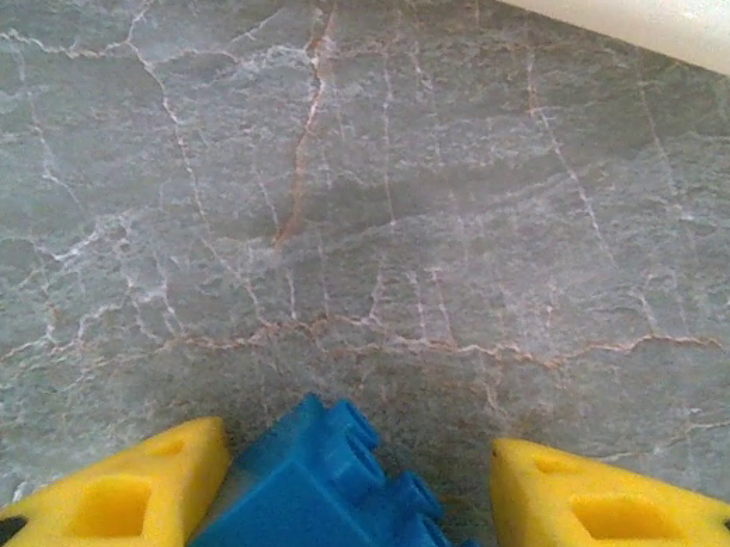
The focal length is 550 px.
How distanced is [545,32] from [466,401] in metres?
0.07

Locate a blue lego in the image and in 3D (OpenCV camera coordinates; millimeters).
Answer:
(320, 526), at (-5, 31, 68)

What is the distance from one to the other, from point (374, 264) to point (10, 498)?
2.94 inches

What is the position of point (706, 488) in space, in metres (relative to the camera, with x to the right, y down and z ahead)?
(0.064, 0.040, 0.102)

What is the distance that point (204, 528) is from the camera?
6.6cm

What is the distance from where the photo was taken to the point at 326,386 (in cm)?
9.8

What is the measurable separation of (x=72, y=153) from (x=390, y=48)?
0.06m

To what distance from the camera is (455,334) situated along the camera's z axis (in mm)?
98

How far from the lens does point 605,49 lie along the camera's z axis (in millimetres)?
98

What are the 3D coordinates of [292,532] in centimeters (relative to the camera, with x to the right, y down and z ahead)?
(-0.9, 3.2, 6.8)

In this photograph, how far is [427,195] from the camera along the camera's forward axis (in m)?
0.10

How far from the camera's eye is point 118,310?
0.10 meters

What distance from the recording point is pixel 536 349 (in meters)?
0.10

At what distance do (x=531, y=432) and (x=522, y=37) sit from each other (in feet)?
0.23

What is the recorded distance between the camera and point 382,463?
0.10m
